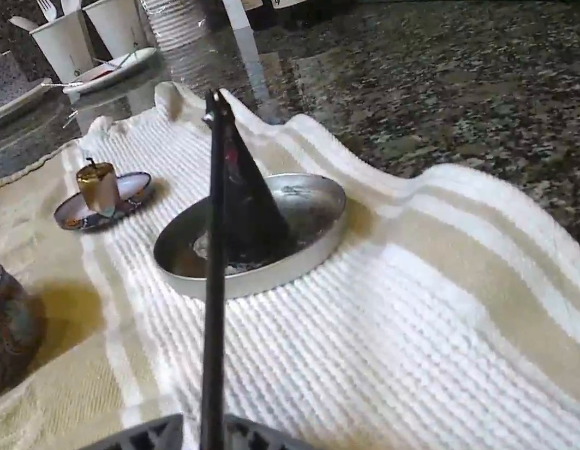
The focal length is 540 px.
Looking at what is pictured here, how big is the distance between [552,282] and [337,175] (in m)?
0.125

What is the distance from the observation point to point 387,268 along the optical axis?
0.538ft

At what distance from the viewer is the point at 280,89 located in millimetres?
431

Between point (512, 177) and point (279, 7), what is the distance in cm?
47.2

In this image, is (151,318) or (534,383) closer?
(534,383)

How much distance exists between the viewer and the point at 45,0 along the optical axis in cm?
95.0

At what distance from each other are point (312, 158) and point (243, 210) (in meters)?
0.079

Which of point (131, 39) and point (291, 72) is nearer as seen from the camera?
point (291, 72)

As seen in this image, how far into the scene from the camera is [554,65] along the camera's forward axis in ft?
1.010

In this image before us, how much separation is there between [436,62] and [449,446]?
0.305 metres

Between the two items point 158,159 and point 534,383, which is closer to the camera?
point 534,383

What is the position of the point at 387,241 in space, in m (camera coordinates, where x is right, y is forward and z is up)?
(0.032, 0.178, -0.005)

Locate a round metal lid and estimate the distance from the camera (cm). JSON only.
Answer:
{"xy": [305, 242], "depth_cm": 20.9}

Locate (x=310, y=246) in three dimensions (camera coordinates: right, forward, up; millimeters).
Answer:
(8, 192, -7)

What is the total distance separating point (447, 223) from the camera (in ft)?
0.528

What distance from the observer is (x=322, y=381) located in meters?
0.145

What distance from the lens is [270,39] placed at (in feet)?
2.095

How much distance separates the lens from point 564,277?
144 millimetres
